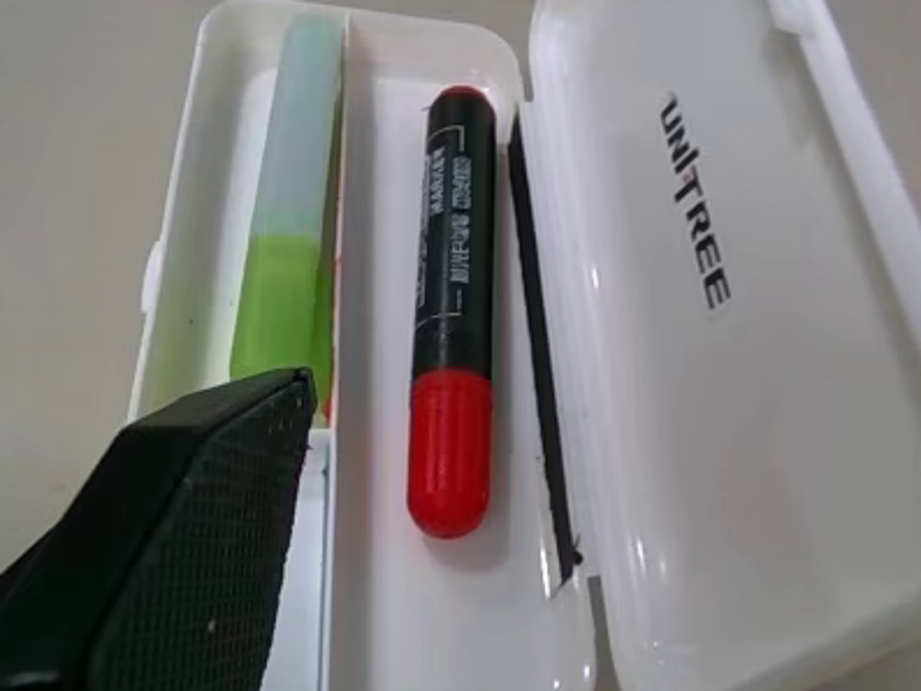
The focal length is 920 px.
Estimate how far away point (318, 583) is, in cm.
18.0
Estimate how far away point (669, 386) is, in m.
0.175
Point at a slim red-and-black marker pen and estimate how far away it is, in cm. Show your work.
Location: (453, 330)
Opposite edges: (415, 311), (489, 314)
Size in pixels = sqrt((489 - 415)^2 + (314 - 311)^2) = 74 px
True size: about 1.7 cm
Depth = focal length * true size / size in pixels = 920 * 1.7 / 74 = 21.1 cm
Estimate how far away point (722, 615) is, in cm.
14.7
